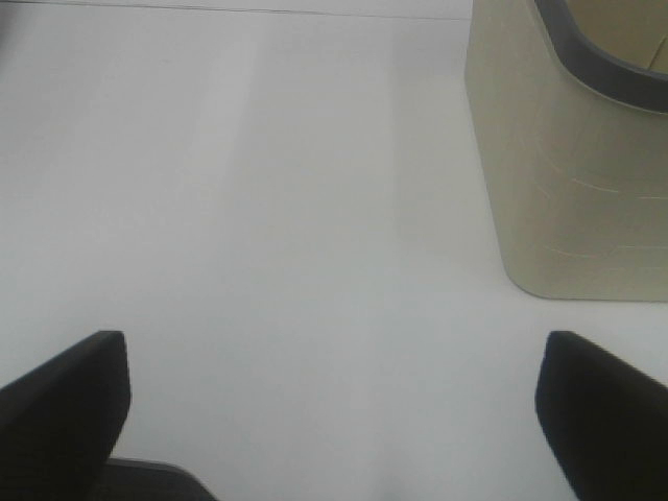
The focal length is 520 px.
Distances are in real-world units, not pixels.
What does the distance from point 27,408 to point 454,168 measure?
1.489 ft

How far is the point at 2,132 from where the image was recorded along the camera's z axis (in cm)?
54.0

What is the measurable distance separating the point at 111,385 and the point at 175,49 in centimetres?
59.0

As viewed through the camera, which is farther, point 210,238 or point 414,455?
point 210,238

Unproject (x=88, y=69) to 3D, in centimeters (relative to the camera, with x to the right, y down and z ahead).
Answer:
(-28.1, -18.7, 60.4)

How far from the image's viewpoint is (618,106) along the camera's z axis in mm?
256

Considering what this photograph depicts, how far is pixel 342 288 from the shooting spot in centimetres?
41.7

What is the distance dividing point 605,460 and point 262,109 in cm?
50.8

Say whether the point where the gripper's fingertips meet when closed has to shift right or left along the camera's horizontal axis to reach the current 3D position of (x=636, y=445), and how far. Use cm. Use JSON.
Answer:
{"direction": "right", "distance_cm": 5.0}

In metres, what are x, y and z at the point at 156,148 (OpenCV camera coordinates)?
(-0.177, -0.083, 0.521)

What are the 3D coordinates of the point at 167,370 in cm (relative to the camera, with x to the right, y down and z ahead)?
(-12.0, 9.9, 37.7)

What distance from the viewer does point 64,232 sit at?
458 mm

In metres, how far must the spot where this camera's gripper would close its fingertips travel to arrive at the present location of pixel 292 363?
0.268

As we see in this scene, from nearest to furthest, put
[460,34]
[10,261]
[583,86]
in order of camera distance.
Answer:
[583,86]
[10,261]
[460,34]

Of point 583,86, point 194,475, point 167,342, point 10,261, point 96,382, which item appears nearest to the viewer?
point 96,382

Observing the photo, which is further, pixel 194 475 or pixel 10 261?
pixel 10 261

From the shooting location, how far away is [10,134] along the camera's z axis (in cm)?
53.7

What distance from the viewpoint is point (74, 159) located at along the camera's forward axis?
513mm

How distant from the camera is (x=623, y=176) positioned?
0.291m

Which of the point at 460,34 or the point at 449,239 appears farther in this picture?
the point at 460,34

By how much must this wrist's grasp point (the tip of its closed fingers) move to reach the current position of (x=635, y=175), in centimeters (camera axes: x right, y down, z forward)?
(16.4, -6.2, 16.8)

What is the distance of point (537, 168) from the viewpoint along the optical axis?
334 mm

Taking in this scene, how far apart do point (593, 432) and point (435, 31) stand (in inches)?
24.17

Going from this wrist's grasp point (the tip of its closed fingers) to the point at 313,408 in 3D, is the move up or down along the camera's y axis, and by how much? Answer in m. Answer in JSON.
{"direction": "down", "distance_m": 0.089}

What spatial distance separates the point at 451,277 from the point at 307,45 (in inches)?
13.99

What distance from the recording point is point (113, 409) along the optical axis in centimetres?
11.2

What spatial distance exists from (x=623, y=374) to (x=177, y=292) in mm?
367
